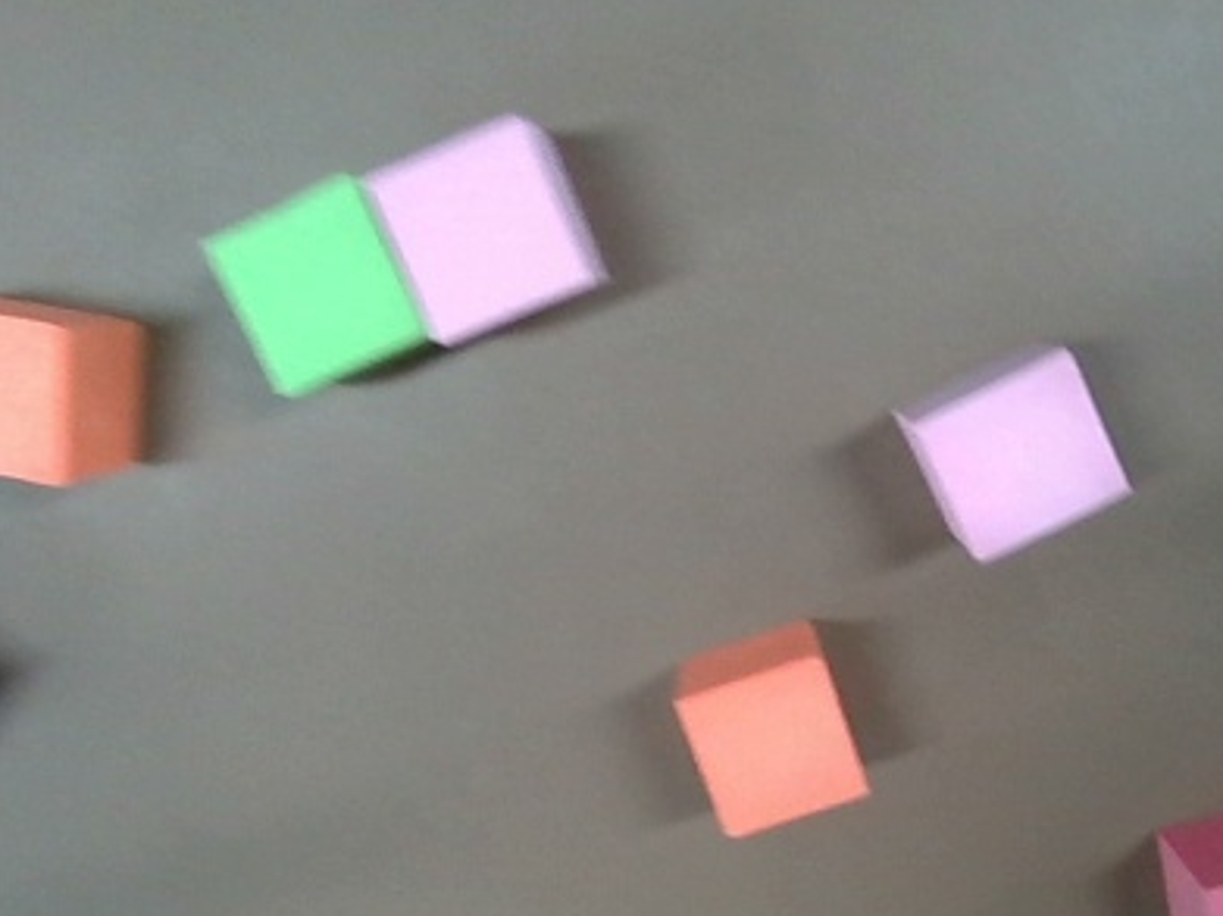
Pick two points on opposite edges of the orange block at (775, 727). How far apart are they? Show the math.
True span ≈ 6.2 cm
Opposite edges: (694, 755), (842, 705)
Apparent span = √((842 − 694)² + (755 − 705)²) = 156 px
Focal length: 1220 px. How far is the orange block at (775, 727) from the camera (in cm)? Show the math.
Distance from the camera = focal length × true span / apparent span = 1220 × 6.2 / 156 = 48.5 cm
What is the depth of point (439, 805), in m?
0.550
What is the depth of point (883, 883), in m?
0.566
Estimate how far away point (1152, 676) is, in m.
0.542
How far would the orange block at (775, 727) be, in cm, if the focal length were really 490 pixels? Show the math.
Distance from the camera = focal length × true span / apparent span = 490 × 6.2 / 156 = 19.5 cm
